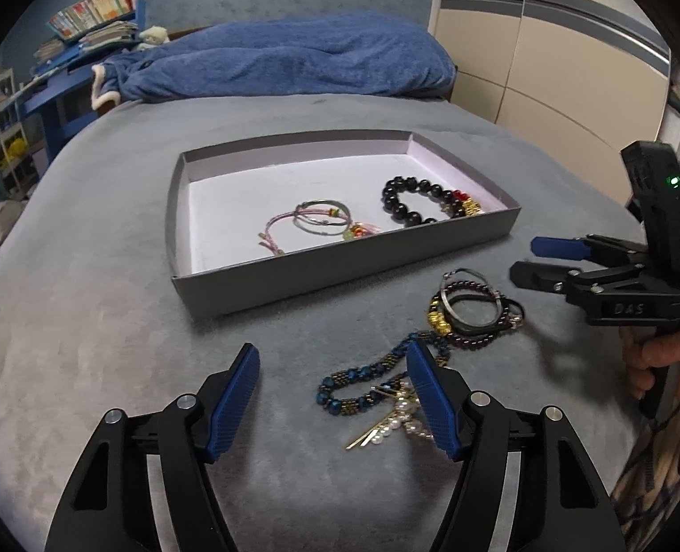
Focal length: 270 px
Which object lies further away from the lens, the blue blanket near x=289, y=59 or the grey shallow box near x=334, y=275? blue blanket
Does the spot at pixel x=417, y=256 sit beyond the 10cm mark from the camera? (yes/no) Yes.
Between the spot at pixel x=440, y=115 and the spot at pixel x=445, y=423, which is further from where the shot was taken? spot at pixel x=440, y=115
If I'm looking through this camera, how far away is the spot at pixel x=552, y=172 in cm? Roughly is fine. 47
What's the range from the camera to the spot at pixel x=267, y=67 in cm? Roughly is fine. 71
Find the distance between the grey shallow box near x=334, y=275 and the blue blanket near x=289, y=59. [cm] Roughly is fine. 94
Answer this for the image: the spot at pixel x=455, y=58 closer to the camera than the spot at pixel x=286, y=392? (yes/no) No.
